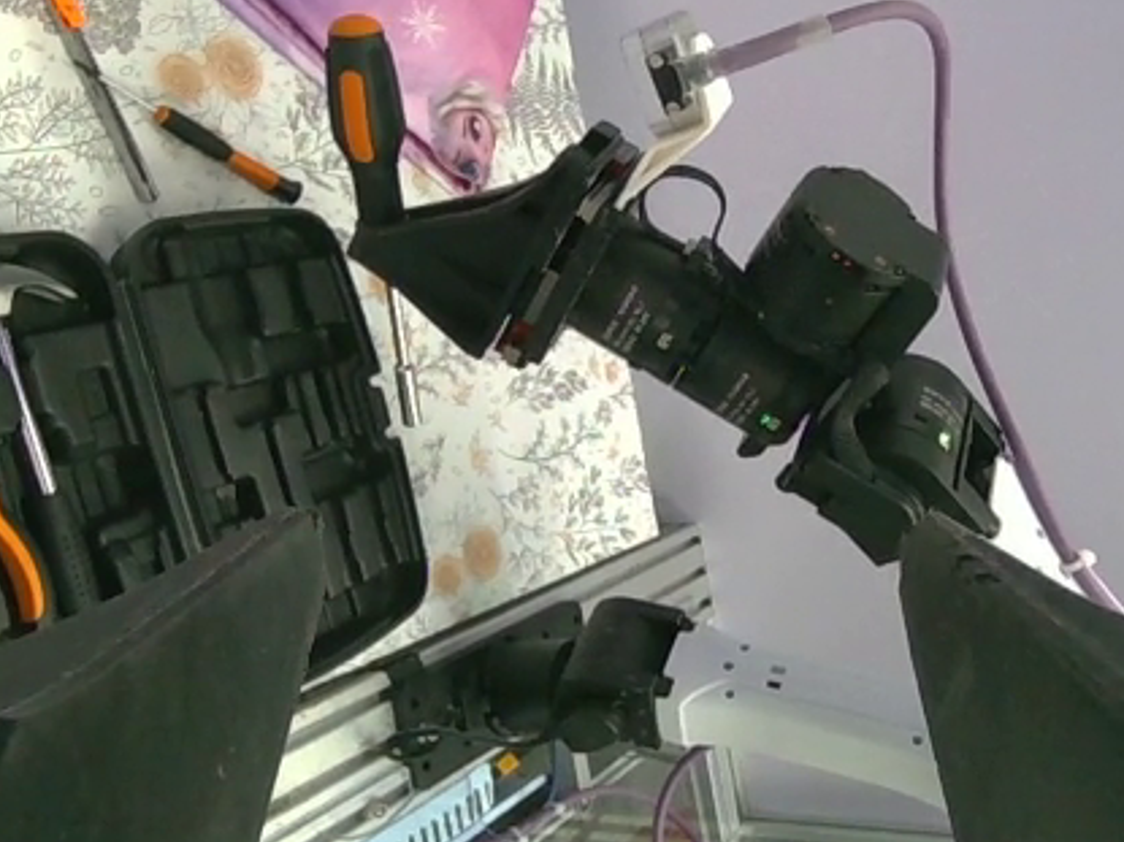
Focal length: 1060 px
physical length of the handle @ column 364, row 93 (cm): 8.6
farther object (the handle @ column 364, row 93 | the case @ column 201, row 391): case
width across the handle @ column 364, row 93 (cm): 3.1
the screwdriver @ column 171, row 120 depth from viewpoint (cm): 57.1
